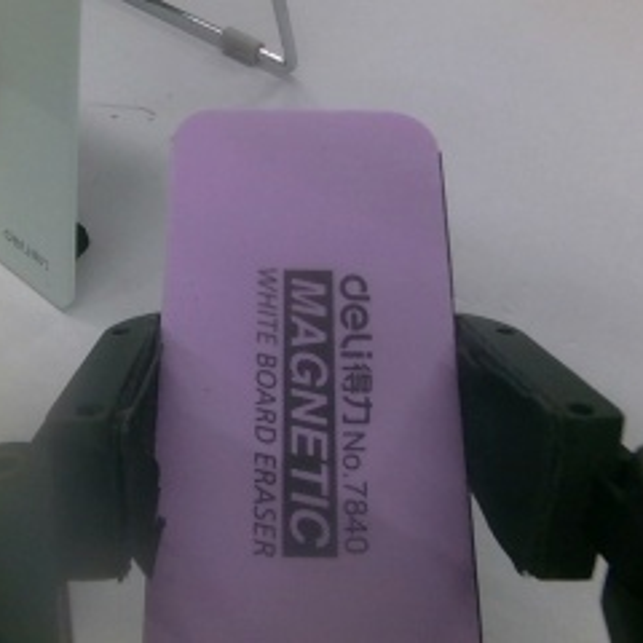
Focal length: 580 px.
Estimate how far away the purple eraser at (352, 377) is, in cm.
8.1
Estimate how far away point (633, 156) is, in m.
0.212
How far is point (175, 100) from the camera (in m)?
0.238
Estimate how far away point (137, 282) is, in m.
0.191
